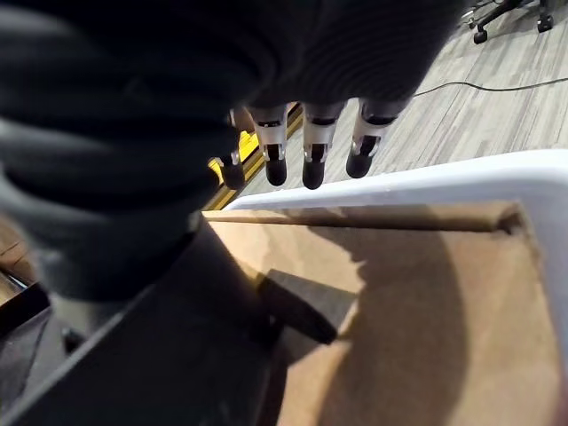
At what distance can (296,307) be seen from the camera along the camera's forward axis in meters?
0.12

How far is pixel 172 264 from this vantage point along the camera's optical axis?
0.08 metres

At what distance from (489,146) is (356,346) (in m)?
0.98

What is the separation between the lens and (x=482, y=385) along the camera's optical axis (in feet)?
0.25

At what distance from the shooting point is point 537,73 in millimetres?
855

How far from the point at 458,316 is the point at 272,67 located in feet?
0.30

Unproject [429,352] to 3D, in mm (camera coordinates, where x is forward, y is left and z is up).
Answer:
(88, -49, -40)

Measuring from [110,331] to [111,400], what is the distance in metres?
0.01

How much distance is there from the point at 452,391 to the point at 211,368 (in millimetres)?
70

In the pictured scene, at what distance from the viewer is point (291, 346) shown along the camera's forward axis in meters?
0.12

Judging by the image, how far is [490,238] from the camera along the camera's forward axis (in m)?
0.09

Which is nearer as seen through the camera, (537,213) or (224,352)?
(224,352)

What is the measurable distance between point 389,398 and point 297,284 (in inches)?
2.17

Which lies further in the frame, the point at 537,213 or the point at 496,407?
the point at 537,213

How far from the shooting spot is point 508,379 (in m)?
0.08

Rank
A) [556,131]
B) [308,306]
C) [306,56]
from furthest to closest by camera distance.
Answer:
1. [556,131]
2. [308,306]
3. [306,56]

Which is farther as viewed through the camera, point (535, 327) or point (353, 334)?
point (353, 334)

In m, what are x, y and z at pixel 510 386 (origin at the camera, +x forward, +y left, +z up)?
(0.075, -0.065, -0.044)

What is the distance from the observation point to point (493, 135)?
0.83 m

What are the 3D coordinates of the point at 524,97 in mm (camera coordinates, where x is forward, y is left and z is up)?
(856, -782, 401)

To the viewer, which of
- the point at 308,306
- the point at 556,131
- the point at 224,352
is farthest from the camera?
the point at 556,131

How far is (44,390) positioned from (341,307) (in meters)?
0.09

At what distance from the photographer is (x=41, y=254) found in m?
0.06
